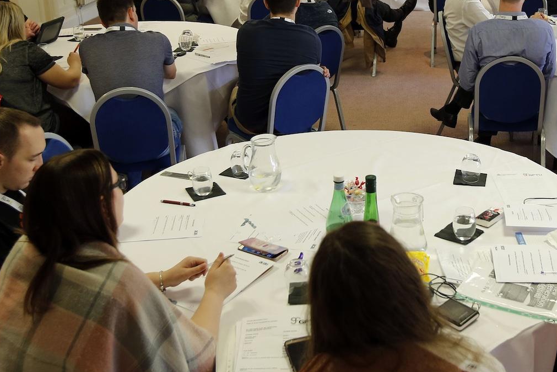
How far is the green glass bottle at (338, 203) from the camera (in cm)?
231.4
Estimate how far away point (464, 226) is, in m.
2.367
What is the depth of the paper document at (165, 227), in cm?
244.3
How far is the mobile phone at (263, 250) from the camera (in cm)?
227.9
